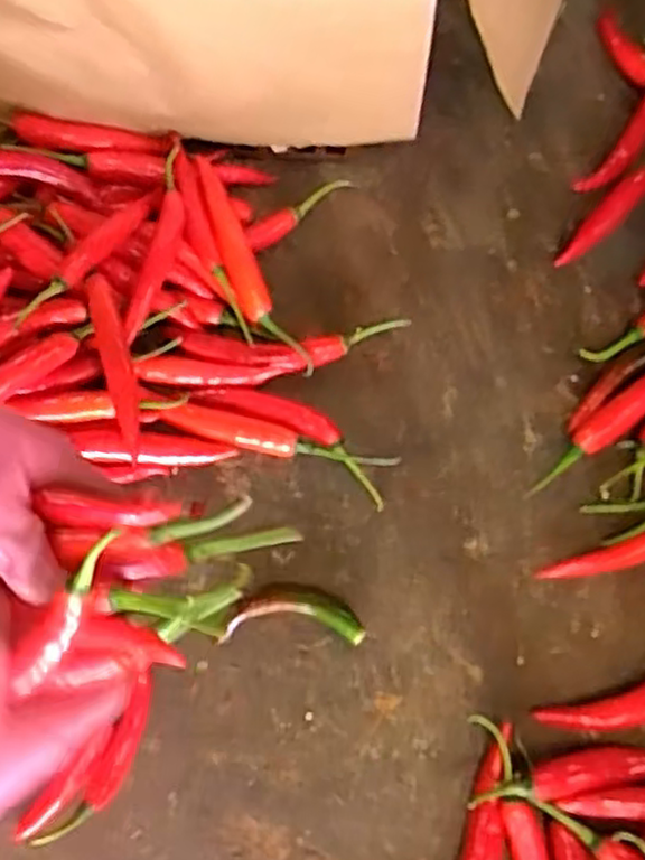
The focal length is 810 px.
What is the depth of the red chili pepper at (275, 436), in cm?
53.3
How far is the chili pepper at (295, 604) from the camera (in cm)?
50.1
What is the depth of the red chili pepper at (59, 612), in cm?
34.1
